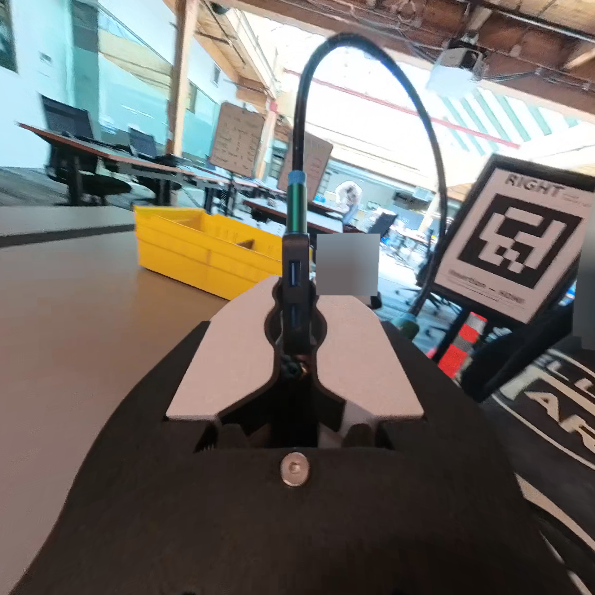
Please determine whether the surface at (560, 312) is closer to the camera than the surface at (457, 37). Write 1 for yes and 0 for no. 1
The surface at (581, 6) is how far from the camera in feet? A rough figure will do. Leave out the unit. 8
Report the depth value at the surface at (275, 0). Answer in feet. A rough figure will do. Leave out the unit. 11
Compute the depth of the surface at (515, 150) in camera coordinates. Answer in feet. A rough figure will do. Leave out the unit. 15
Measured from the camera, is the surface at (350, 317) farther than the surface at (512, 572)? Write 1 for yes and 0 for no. 1
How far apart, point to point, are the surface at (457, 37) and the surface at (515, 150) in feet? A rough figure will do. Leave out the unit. 9
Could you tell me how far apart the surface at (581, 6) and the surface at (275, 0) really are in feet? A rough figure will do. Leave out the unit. 11
